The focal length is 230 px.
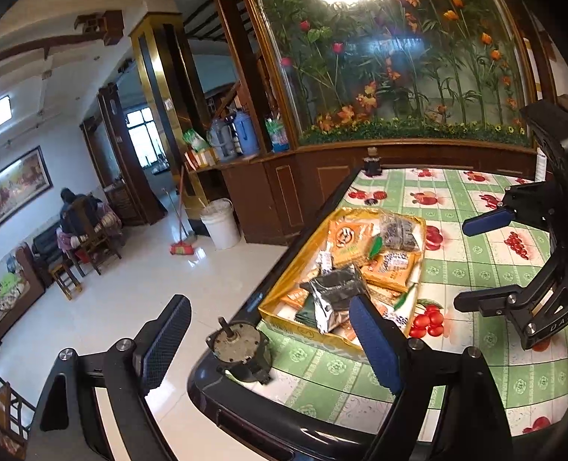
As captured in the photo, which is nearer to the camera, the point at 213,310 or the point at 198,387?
the point at 198,387

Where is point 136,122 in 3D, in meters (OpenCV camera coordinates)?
(-3.228, -2.428, 3.913)

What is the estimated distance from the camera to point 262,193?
5.545 ft

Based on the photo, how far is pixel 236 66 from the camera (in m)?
1.352

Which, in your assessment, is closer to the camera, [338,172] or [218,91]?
[338,172]

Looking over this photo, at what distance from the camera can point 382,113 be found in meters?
1.230

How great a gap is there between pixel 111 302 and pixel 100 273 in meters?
0.944

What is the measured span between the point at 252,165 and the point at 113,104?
2.979m

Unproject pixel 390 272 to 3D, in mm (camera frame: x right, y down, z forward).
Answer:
(145, 57, 286)

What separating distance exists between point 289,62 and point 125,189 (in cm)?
333.8

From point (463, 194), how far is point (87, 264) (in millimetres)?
4206

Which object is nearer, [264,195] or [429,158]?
[429,158]

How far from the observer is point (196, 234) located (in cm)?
247.9

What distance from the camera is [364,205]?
0.562 metres

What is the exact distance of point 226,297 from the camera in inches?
58.99

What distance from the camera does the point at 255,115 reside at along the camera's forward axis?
1.530 meters

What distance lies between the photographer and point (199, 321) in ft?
4.399
